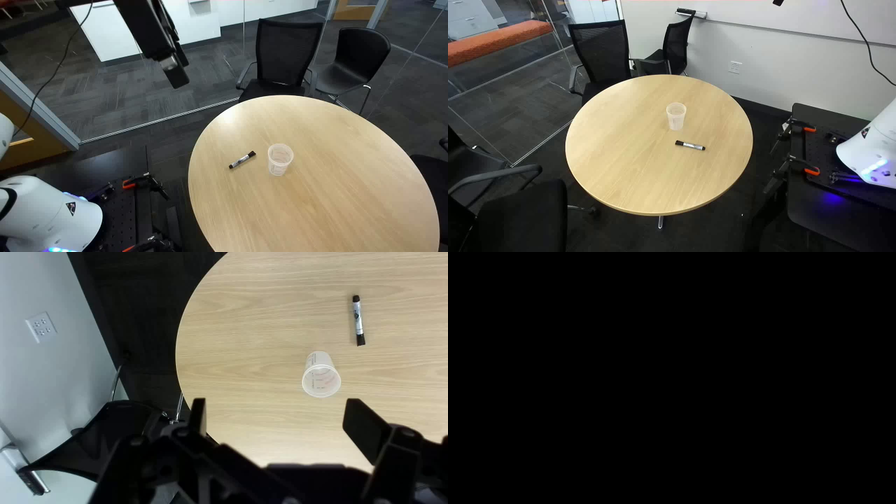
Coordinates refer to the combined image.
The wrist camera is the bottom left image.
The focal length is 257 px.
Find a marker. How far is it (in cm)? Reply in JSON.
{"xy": [357, 318], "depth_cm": 64.0}
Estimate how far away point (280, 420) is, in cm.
89.7
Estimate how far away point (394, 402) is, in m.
0.756
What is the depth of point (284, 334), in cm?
71.6
